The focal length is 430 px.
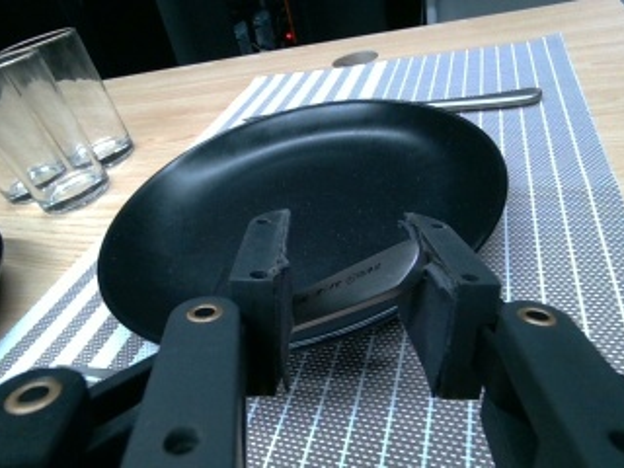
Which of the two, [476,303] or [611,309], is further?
[611,309]

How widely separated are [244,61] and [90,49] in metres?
1.137

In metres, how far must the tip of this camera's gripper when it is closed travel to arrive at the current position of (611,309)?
0.115

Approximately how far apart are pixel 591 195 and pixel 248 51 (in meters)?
1.794

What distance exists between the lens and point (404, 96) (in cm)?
34.9

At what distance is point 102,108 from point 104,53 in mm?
1303

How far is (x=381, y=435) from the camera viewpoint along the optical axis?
14.2 cm

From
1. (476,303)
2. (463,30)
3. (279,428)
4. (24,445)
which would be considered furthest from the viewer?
(463,30)

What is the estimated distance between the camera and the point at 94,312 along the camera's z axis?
0.228m

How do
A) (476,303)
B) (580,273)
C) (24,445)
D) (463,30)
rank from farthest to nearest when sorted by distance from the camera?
(463,30) → (580,273) → (476,303) → (24,445)

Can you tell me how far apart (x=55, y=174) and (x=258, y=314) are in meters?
0.306

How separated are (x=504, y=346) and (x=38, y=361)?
22.3 centimetres

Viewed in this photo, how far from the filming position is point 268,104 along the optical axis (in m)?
0.411

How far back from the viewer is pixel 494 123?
28.1 centimetres

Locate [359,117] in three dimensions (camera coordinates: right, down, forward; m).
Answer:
(0.032, -0.078, 0.286)

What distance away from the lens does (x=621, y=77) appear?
0.291 meters

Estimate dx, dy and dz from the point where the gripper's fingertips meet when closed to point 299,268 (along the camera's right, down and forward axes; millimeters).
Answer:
(-15, 10, 93)

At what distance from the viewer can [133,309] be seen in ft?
0.606

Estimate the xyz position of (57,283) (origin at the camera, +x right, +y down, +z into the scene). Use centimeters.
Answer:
(-15.7, 3.1, 25.9)

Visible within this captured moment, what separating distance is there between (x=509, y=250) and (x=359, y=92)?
0.774 ft

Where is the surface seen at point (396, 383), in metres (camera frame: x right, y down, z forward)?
(0.031, 0.055, 0.155)

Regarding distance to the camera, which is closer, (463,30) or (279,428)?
(279,428)

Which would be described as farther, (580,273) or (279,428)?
(580,273)

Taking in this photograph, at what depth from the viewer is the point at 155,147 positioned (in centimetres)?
39.7

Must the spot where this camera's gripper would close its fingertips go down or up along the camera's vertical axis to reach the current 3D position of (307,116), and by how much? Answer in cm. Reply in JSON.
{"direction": "up", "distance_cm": 9.0}

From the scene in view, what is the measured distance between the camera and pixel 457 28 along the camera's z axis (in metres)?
0.457

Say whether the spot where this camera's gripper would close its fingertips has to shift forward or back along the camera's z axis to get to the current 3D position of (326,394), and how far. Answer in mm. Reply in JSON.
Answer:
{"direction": "forward", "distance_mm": 46}
